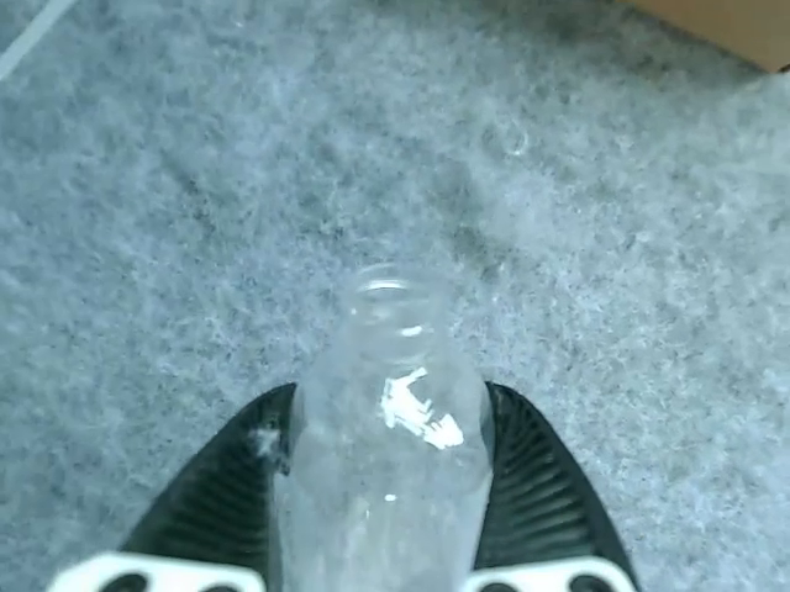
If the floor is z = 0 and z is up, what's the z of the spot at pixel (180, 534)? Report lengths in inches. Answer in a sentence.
Relative to the floor, the height of the spot at pixel (180, 534) is 2.9 inches.
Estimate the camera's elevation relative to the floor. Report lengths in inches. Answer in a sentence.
The lens's height over the floor is 6.1 inches.
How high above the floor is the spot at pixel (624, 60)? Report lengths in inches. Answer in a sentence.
Measured up from the floor, the spot at pixel (624, 60) is at 0.0 inches.
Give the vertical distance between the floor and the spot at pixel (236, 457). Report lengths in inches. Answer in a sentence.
Measured up from the floor, the spot at pixel (236, 457) is at 2.2 inches.
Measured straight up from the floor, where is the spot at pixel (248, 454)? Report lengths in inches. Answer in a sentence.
Relative to the floor, the height of the spot at pixel (248, 454) is 2.1 inches.
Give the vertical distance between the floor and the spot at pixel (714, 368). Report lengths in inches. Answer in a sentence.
The spot at pixel (714, 368) is 0.0 inches above the floor.
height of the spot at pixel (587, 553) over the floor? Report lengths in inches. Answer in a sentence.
Measured up from the floor, the spot at pixel (587, 553) is at 3.3 inches.
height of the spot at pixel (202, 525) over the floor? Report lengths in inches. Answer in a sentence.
Measured up from the floor, the spot at pixel (202, 525) is at 2.8 inches.
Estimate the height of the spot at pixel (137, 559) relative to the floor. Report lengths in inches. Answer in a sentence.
Relative to the floor, the height of the spot at pixel (137, 559) is 3.2 inches.
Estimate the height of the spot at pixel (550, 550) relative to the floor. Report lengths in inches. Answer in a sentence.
The spot at pixel (550, 550) is 3.2 inches above the floor.
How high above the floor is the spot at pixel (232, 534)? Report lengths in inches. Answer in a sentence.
The spot at pixel (232, 534) is 2.8 inches above the floor.
